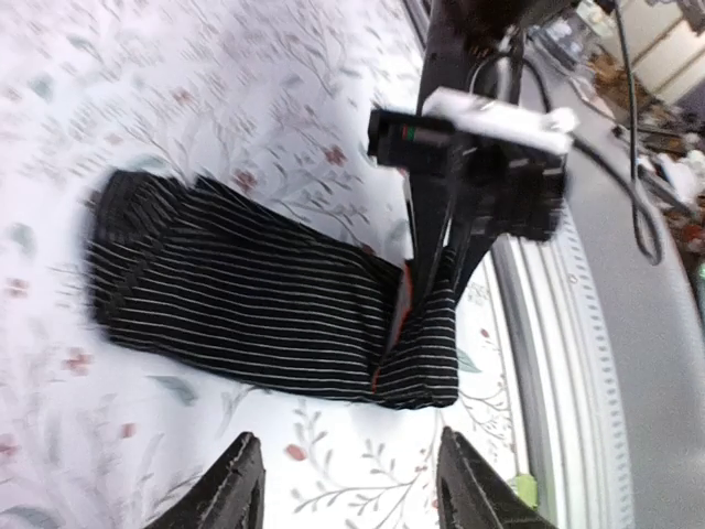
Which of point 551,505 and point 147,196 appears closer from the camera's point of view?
point 147,196

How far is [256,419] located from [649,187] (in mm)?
819

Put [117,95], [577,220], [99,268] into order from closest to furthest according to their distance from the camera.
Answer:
1. [99,268]
2. [117,95]
3. [577,220]

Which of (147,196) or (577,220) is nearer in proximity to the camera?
(147,196)

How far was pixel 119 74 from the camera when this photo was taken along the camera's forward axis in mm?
227

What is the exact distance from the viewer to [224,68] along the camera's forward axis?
268 mm

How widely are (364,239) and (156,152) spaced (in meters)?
0.148

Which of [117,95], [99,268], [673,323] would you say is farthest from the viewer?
[673,323]

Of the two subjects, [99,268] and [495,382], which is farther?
[495,382]

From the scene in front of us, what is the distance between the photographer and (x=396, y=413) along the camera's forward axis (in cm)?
20.3

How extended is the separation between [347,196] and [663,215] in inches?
29.01

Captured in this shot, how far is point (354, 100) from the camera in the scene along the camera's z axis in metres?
0.311

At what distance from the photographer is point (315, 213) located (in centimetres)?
24.1

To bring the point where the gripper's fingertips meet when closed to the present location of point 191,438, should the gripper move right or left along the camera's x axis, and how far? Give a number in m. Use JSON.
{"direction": "left", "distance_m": 0.077}

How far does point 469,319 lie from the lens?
10.00 inches

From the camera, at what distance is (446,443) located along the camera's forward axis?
8.7 cm

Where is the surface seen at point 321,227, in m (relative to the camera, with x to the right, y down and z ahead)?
(-0.018, -0.020, 0.238)

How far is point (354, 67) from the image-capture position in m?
0.335

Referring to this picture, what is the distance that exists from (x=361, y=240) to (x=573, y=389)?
22.1 cm

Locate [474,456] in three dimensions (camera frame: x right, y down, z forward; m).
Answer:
(0.029, 0.046, 0.075)

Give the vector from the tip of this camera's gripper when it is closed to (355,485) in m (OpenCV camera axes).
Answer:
(0.003, 0.069, 0.082)

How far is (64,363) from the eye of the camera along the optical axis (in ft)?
0.472

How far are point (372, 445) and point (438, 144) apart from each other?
159 mm

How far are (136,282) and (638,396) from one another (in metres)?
0.460

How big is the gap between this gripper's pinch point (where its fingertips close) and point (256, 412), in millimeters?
97

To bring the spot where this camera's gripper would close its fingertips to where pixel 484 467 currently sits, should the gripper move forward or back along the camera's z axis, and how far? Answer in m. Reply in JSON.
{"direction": "back", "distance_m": 0.023}

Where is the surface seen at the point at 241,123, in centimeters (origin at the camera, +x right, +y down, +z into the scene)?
(-7.7, -9.7, 25.0)
